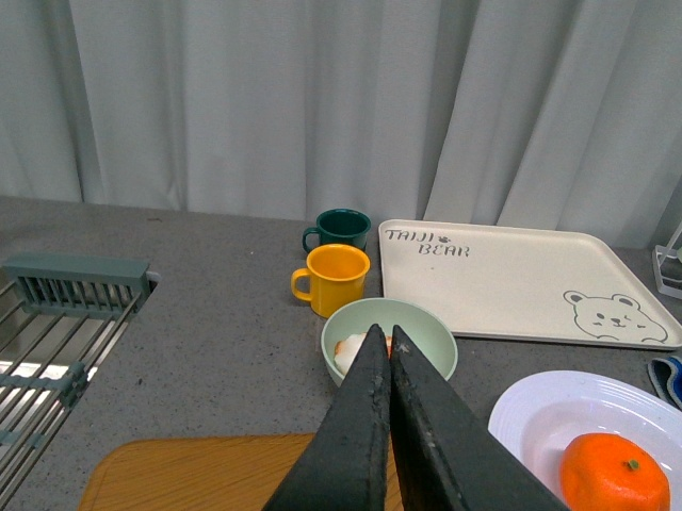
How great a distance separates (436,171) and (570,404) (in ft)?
1.291

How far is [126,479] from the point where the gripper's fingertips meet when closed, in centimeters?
33.2

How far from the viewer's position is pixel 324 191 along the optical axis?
71.5 cm

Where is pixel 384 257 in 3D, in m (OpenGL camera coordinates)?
(0.067, 0.007, -0.651)

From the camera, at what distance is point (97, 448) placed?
0.370m

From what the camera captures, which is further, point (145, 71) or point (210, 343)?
point (145, 71)

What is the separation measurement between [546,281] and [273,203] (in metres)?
0.451

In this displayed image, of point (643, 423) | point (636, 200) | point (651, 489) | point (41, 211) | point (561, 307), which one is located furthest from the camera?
point (41, 211)

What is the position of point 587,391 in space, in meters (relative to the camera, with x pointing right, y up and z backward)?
(0.247, -0.129, -0.421)

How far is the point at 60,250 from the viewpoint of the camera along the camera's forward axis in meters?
0.640

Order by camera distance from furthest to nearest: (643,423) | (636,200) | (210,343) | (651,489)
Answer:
(636,200) > (210,343) > (643,423) > (651,489)

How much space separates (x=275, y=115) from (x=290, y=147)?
5.3cm

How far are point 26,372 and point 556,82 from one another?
779 millimetres

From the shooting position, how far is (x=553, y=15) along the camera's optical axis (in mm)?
557

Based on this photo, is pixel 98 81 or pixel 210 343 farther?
pixel 98 81

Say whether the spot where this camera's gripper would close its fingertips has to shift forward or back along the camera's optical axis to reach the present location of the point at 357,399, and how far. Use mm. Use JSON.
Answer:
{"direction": "back", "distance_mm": 29}

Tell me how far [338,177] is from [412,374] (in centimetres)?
63.9

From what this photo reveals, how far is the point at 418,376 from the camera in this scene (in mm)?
80

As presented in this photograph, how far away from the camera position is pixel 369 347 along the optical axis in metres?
0.088

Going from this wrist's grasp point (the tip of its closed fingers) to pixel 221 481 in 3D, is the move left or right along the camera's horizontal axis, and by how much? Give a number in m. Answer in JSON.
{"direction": "left", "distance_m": 0.105}

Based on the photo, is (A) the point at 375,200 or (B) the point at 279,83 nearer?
(B) the point at 279,83

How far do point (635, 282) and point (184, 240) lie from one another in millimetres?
695

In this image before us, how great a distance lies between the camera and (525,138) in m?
0.655

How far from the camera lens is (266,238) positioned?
2.276 ft

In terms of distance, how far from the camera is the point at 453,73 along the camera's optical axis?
60.7cm

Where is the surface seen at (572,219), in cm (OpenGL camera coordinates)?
(39.7, 7.2, -72.3)

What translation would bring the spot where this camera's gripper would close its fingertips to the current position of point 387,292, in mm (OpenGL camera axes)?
(55, -20, -482)
